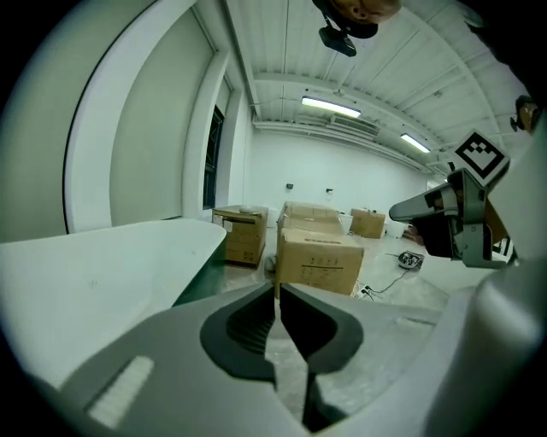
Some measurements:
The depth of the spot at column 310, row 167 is 3.15 meters.
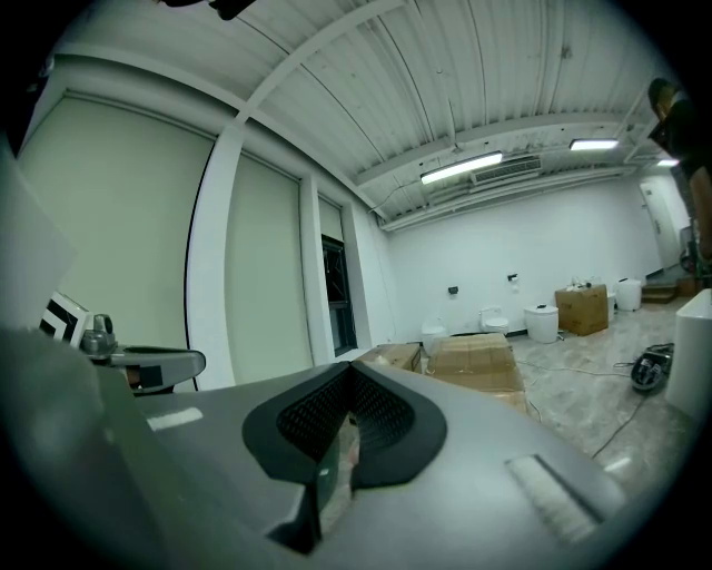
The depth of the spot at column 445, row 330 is 2.41 meters.
